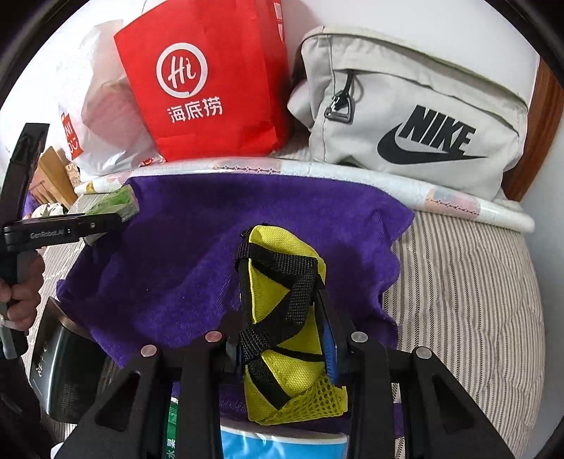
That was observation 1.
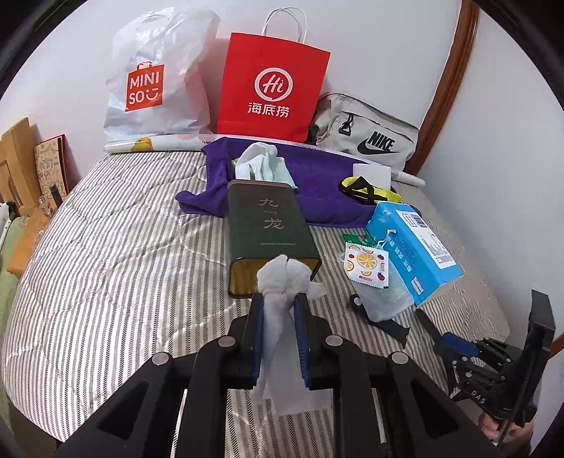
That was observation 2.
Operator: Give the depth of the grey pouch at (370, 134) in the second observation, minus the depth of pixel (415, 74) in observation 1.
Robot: 33.2 cm
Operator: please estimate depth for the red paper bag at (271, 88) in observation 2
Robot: 39.1 cm
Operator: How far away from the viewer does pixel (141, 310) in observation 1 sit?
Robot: 17.0 cm
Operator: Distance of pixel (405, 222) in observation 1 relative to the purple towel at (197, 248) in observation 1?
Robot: 20.2 cm
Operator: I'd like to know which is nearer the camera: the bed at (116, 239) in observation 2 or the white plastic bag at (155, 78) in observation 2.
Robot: the bed
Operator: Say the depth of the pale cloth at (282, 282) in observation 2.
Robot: 13.0 cm
